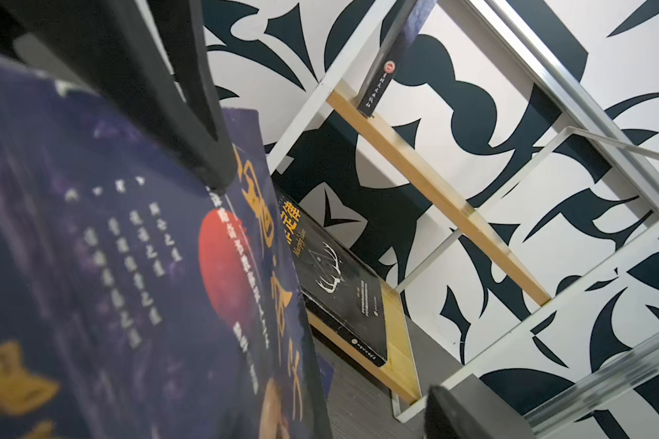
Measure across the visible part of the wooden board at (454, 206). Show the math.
True size: about 26.8 cm
Edge pixels: (334, 91), (550, 298)
Size in pixels = sqrt((550 - 334)^2 + (298 - 91)^2) = 299 px
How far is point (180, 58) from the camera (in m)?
0.107
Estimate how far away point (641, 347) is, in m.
0.638
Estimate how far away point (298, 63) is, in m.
0.534
